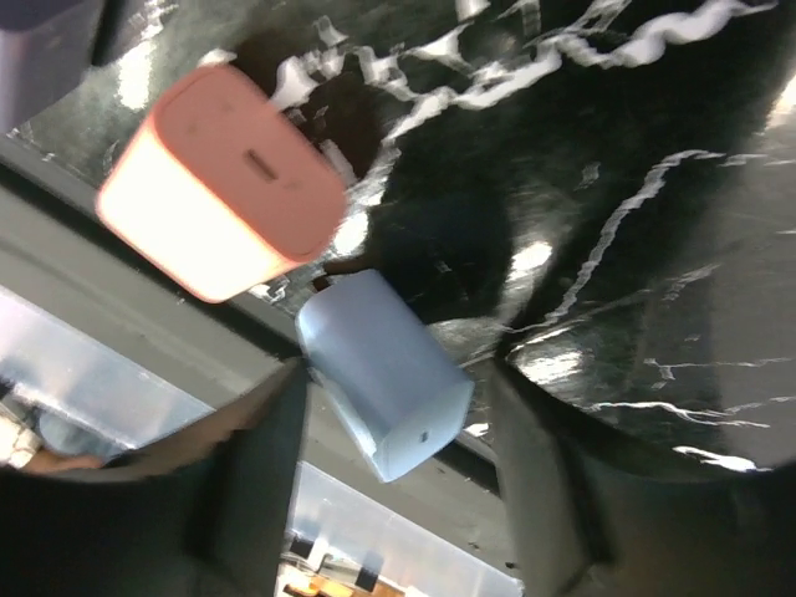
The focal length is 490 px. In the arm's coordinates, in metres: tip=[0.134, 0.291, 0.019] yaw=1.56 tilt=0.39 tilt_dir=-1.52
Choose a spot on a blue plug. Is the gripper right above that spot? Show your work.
Blue plug: at (386, 391)
Spot straight below the gripper: (397, 367)
Error right in the picture ≈ 0.005 m, ignoring height (the point only appears left of the landing spot because of the viewpoint)
Error up in the picture ≈ 0.016 m, ignoring height (the point only appears below the landing spot because of the viewpoint)
Picture right, in the arm's axes = (cos(yaw), sin(yaw)) = (cos(1.56), sin(1.56)) = (0.011, 1.000)
Picture up, in the arm's axes = (-sin(yaw), cos(yaw)) = (-1.000, 0.011)
Move = error right × picture right + error up × picture up = 0.005 × (0.011, 1.000) + 0.016 × (-1.000, 0.011) = (-0.016, 0.005) m
Goal = tip + move = (0.134, 0.291) + (-0.016, 0.005) = (0.118, 0.296) m
Distance to move = √((-0.016)² + 0.005²) = 0.017 m
Lined up (within 0.02 m)? 0.017 < 0.02, so yes
